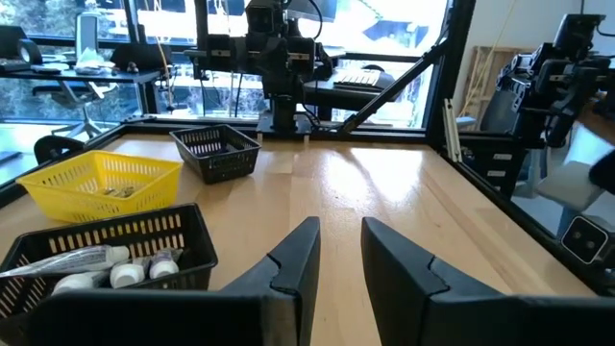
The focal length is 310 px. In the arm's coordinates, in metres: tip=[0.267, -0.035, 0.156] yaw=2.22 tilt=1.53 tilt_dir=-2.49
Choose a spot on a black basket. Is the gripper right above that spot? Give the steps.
Black basket: at (169, 227)
Going straight down, the gripper lands: below the image
Offset right in the image ≈ -0.155 m
Offset up in the image ≈ 0.196 m
Image right, in the arm's axes = (cos(yaw), sin(yaw)) = (cos(2.22), sin(2.22)) = (-0.605, 0.797)
Image up, in the arm's axes = (-sin(yaw), cos(yaw)) = (-0.797, -0.605)
Move = offset right × image right + offset up × image up = -0.155 × (-0.605, 0.797) + 0.196 × (-0.797, -0.605) = (-0.062, -0.242) m
Target = tip + move = (0.267, -0.035) + (-0.062, -0.242) = (0.205, -0.277) m
Distance to move = √((-0.062)² + (-0.242)²) = 0.250 m
Lined up (within 0.02 m)? 0.250 ≥ 0.02, so no
